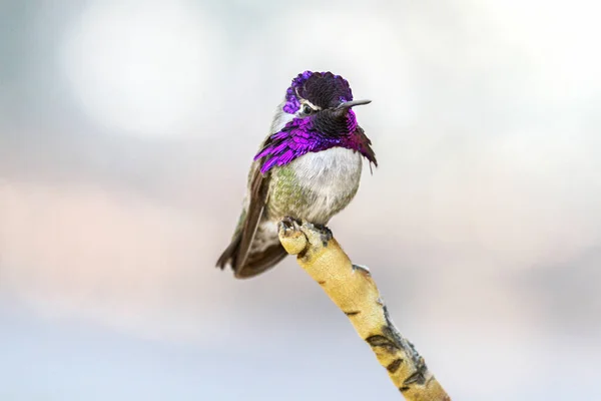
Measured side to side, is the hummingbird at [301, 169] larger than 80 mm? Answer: No
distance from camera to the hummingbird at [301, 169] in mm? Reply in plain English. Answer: It's about 333 mm away.
